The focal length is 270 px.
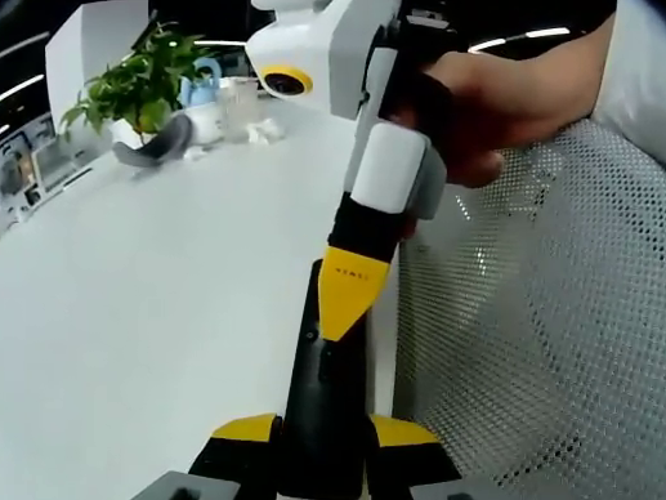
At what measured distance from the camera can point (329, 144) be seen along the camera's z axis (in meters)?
0.465

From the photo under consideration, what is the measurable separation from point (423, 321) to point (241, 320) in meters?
0.122

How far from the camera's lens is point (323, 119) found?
2.215ft

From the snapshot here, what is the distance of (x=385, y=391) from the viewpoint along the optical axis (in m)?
0.128

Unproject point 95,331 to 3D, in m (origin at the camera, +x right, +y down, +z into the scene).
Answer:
(-0.190, 0.058, 0.148)

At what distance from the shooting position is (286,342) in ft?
0.502

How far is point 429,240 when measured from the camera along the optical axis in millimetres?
219

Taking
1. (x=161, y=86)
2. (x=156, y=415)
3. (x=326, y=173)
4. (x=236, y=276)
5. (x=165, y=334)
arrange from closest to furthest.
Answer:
(x=156, y=415), (x=165, y=334), (x=236, y=276), (x=326, y=173), (x=161, y=86)

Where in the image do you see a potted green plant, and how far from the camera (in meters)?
(139,84), 0.376 meters

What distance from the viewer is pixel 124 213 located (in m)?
0.303

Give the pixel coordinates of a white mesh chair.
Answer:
(571, 335)

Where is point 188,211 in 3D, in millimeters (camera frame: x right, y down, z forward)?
(-168, -48, 285)

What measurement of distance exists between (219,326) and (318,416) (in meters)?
0.096

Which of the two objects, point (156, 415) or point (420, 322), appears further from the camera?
point (420, 322)

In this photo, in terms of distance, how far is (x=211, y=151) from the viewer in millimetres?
477

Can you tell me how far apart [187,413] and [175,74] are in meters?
0.593

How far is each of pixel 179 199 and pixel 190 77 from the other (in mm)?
324

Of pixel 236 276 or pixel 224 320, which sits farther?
pixel 236 276

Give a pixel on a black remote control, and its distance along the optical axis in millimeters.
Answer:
[322, 406], 101 millimeters

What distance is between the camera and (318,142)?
0.480 metres
